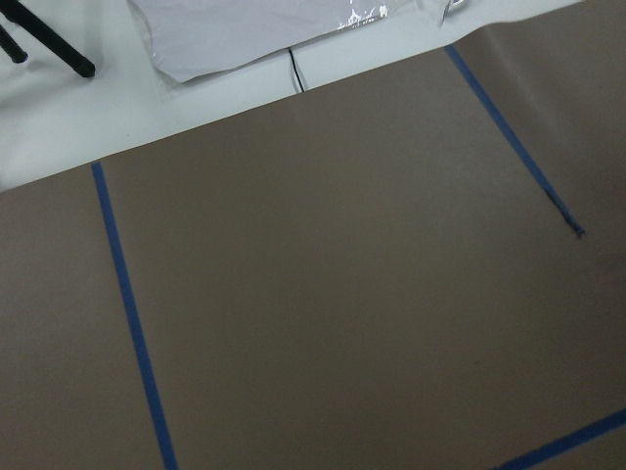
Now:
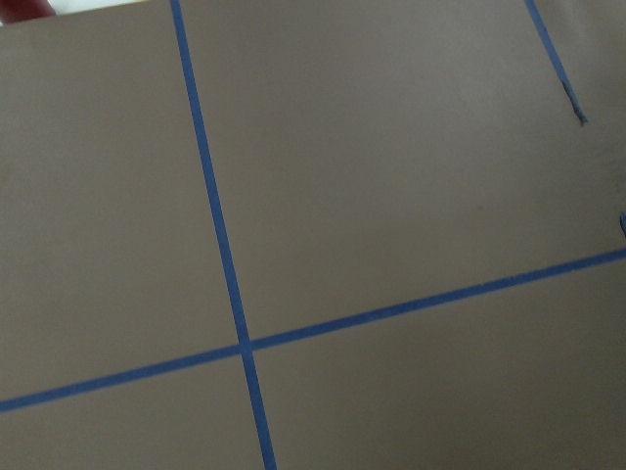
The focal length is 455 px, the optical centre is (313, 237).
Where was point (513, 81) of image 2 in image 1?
[487, 197]
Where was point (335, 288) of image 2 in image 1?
out of view
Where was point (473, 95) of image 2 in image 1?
[444, 221]
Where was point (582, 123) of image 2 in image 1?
[579, 235]
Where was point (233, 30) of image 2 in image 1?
[165, 189]
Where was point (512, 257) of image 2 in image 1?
[526, 421]
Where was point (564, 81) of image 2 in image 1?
[547, 188]
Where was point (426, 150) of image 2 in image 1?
[399, 296]
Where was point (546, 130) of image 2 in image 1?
[537, 250]
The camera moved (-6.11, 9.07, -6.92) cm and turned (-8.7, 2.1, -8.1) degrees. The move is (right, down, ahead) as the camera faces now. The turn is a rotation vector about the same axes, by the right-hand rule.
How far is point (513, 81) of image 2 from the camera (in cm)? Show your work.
Match in image 1: (487, 197)
Lens distortion: small
With the camera's turn undone = (487, 197) rotated by (8.7, -2.1, 8.1) degrees = (480, 151)
Disparity in y = 151 − 81 = 70 px
Pixels from centre = 151 − 237 = -86 px
Depth = (focal length × move down − pixels from centre × move ahead) / disparity = (455 × 9.07 − (-86) × (-6.92)) / 70 = (4126.85 − 595.12) / 70 = 3531.73 / 70 = 50.5 cm
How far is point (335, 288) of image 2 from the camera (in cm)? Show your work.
Match in image 1: out of view, so can't triangulate
Depth ≈ 43.6 cm
